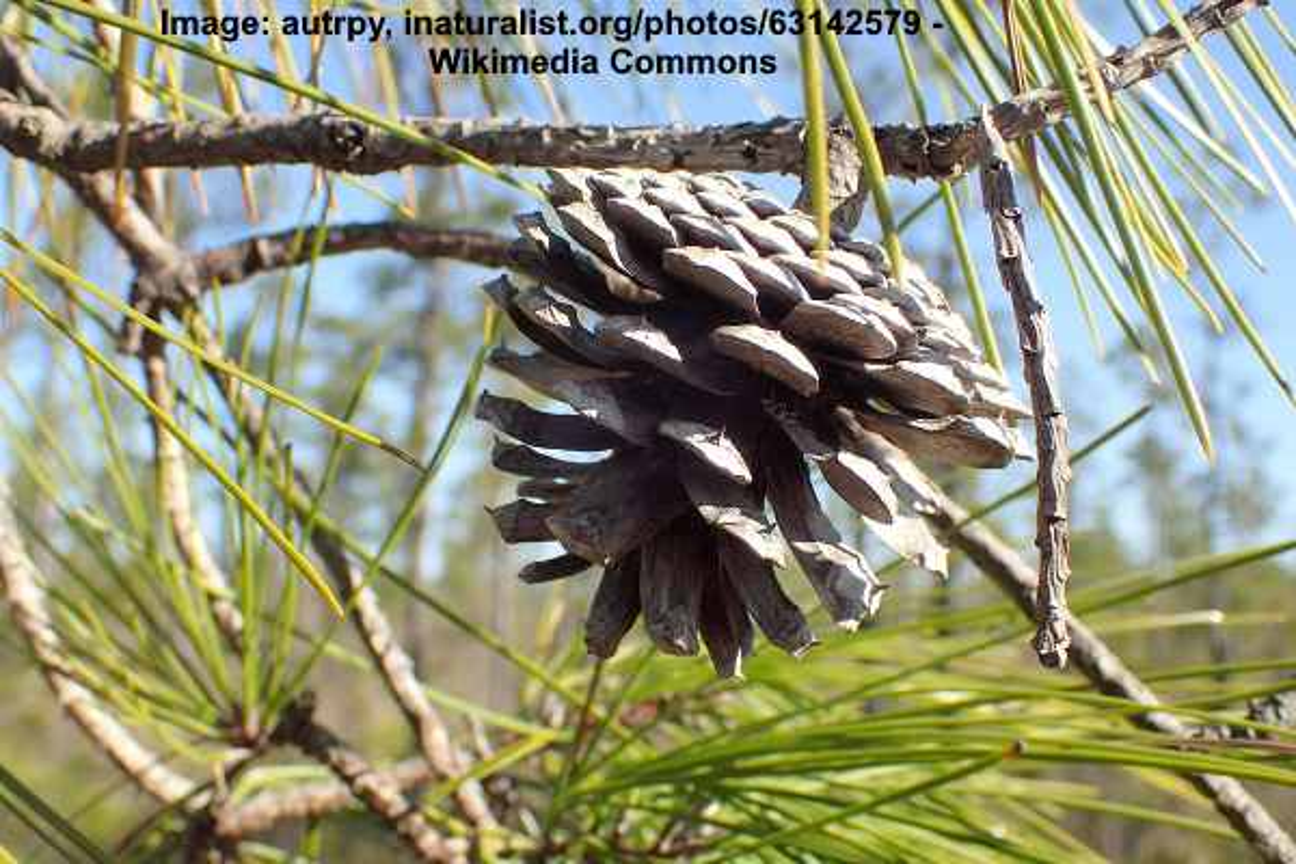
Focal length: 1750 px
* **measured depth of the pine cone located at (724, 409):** 201 mm.
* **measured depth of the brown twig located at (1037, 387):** 171 mm.
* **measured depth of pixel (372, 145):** 231 mm.
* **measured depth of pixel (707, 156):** 208 mm.
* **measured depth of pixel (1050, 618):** 169 mm.
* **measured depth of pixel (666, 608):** 198 mm.
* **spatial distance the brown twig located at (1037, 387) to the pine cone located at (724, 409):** 42 mm.
